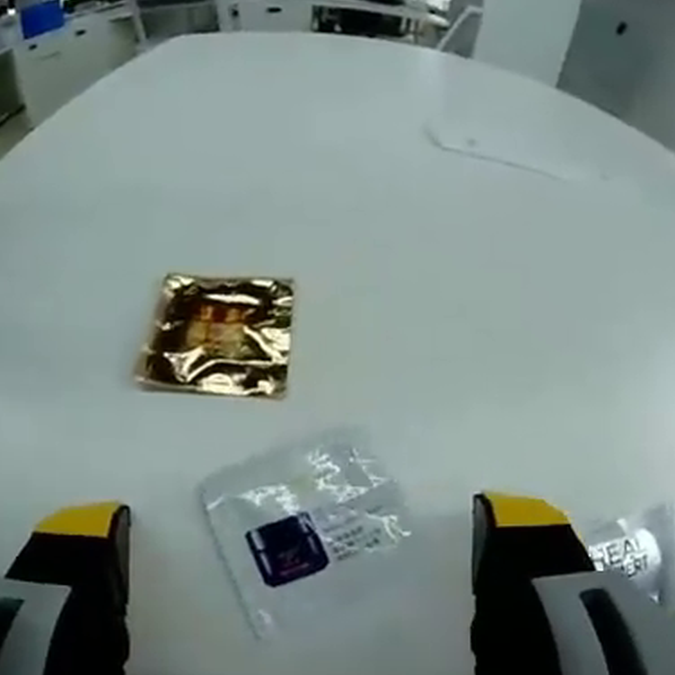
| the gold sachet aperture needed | 0.064 m |
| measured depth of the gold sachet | 0.165 m |
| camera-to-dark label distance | 0.118 m |
